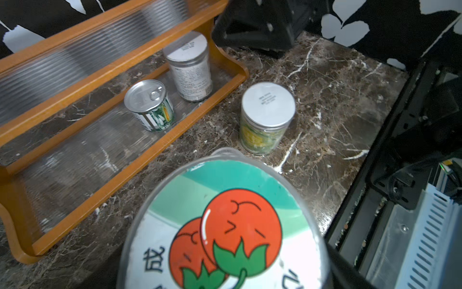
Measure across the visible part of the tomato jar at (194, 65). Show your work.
Real size ≈ 7.2 cm
Edges: (172, 74), (208, 61)
Apparent size = sqrt((208 - 172)^2 + (74 - 61)^2) = 38 px
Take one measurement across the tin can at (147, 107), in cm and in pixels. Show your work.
Real size ≈ 6.7 cm
Edges: (137, 117), (166, 92)
Apparent size = sqrt((166 - 137)^2 + (117 - 92)^2) = 38 px
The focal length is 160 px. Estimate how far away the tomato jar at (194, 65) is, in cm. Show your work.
Distance from the camera = focal length * real size / apparent size = 160 * 7.2 / 38 = 30.3 cm
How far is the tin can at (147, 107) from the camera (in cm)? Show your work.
Distance from the camera = focal length * real size / apparent size = 160 * 6.7 / 38 = 28.2 cm
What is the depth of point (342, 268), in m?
0.065
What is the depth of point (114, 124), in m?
0.364
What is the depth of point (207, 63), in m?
0.314
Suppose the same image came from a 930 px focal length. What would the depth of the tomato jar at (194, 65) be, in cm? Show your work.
Distance from the camera = focal length * real size / apparent size = 930 * 7.2 / 38 = 176.2 cm
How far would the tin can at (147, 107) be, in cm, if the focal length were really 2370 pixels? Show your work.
Distance from the camera = focal length * real size / apparent size = 2370 * 6.7 / 38 = 417.9 cm
